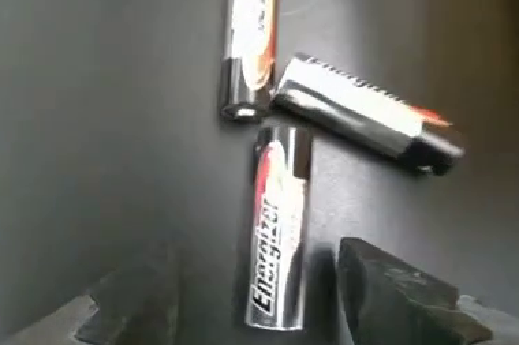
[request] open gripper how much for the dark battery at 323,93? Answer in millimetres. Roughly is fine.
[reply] My estimate is 14 mm.
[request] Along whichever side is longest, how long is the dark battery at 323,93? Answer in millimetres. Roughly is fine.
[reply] It measures roughly 46 mm.
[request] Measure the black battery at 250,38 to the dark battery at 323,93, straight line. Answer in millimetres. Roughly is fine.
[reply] Best guess: 22 mm.
